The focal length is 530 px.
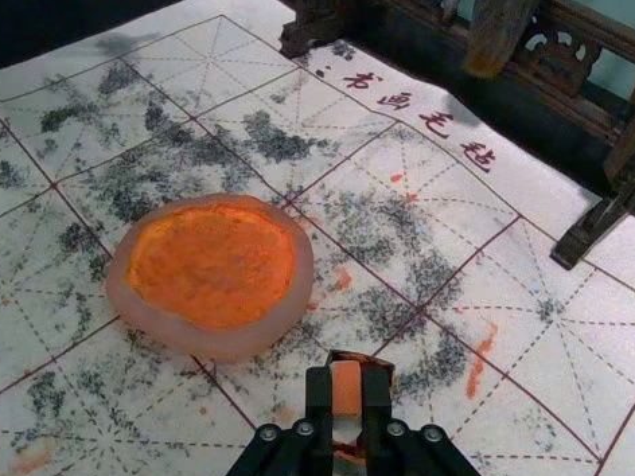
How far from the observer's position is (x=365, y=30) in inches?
16.90

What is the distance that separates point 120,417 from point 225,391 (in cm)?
4.6

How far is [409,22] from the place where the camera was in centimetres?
43.7

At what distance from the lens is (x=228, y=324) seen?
24.5 cm

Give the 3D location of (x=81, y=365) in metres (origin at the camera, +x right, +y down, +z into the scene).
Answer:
(-0.110, 0.059, 0.249)

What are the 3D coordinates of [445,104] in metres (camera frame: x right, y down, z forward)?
(0.090, -0.094, 0.366)

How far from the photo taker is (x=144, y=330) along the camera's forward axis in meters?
0.247

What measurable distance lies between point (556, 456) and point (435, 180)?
15.9cm

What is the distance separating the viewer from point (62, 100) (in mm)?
364

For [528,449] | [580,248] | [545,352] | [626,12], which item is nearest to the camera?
[528,449]

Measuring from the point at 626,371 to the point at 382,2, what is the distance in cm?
27.4

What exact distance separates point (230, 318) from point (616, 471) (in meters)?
0.180

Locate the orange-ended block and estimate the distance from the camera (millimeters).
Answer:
[346,390], 155 millimeters

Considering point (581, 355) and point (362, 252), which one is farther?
point (362, 252)

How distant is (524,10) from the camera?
0.266 m

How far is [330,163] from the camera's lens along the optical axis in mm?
331

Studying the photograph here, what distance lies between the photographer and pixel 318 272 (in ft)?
0.942

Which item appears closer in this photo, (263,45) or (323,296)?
(323,296)
